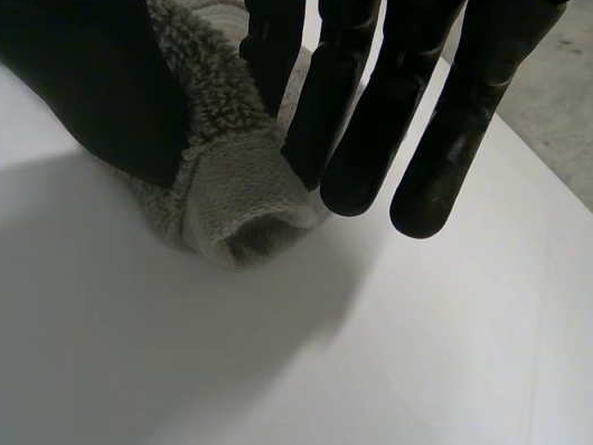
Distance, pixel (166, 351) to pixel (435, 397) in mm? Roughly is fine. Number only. 104
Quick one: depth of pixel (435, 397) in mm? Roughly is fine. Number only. 162
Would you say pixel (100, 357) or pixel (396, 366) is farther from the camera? pixel (396, 366)
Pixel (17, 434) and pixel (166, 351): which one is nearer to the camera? pixel (17, 434)
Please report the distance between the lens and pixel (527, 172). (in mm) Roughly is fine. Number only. 480
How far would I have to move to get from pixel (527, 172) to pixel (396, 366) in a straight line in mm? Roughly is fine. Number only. 400
